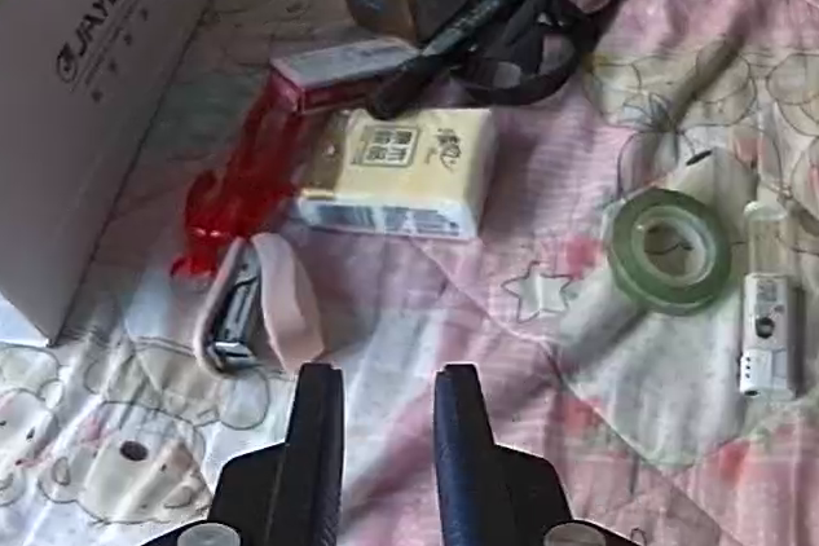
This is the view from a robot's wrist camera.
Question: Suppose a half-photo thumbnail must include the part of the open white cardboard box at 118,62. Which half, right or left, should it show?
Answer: left

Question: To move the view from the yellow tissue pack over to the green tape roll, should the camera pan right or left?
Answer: right

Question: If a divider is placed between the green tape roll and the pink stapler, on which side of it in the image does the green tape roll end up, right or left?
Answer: right

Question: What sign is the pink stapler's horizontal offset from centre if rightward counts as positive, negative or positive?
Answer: negative

